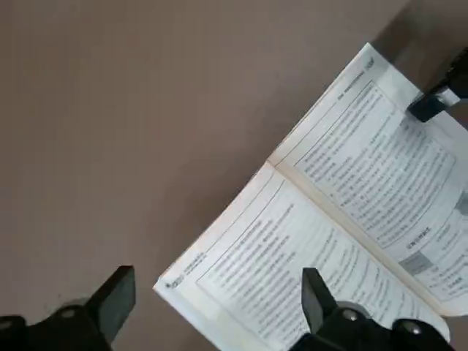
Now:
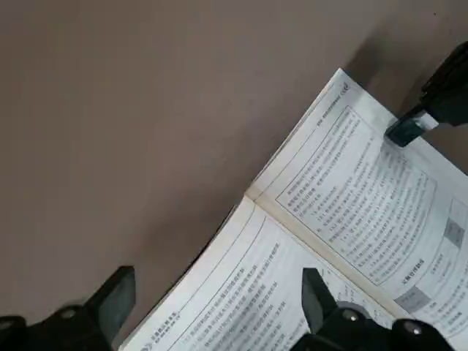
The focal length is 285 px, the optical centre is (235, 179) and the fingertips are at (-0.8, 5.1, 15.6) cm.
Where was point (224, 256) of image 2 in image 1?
[244, 210]
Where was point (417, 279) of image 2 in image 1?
[422, 245]
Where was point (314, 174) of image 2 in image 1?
[330, 144]
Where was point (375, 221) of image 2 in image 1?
[386, 190]
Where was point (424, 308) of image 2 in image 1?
[426, 272]
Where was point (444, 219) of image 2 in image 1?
[458, 192]
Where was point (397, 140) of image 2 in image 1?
[418, 114]
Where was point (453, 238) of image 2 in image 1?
[464, 212]
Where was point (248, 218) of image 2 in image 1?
[267, 180]
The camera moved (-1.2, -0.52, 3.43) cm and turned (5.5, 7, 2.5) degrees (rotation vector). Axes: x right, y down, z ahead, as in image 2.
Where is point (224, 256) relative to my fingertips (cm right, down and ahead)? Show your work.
In image 1: (244, 210)
Lens distortion: small
Corrected for the turn = (244, 210) rotated by (-5.5, -7, -2.5) degrees = (211, 239)
Parallax in y = 239 - 256 = -17 px
Pixels from centre = 239 - 179 = 60 px
Depth = (focal length · move down - pixels from centre · move ahead) / parallax = (285 · (-0.52) - 60 · 3.43) / (-17) = (-148.2 - 205.8) / (-17) = -354 / (-17) = 20.8 cm
Right of the camera = (x - centre x) · depth / focal length = (224 - 235) · 20.8 / 285 = -0.8 cm
Down from the camera = (y - centre y) · depth / focal length = (256 - 179) · 20.8 / 285 = 5.6 cm
Offset = (right, down, depth) - fingertips = (-0.8, 5.6, 20.8) - (-0.8, 5.1, 15.6) = (0.0, 0.5, 5.2) cm
Between the fingers? no
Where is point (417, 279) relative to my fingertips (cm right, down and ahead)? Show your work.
In image 1: (422, 245)
Lens distortion: small
Corrected for the turn = (422, 245) rotated by (-5.5, -7, -2.5) degrees = (383, 262)
Parallax in x = 383 - 417 = -34 px
Pixels from centre = 383 - 235 = 148 px
Depth = (focal length · move right - pixels from centre · move ahead) / parallax = (285 · (-1.2) - 148 · 3.43) / (-34) = (-342 - 507.64) / (-34) = -849.64 / (-34) = 25.0 cm
Right of the camera ≈ 16.3 cm
Down from the camera ≈ 8.9 cm
Offset = (right, down, depth) - fingertips = (16.3, 8.9, 25.0) - (-0.8, 5.1, 15.6) = (17.1, 3.8, 9.4) cm
Between the fingers? no
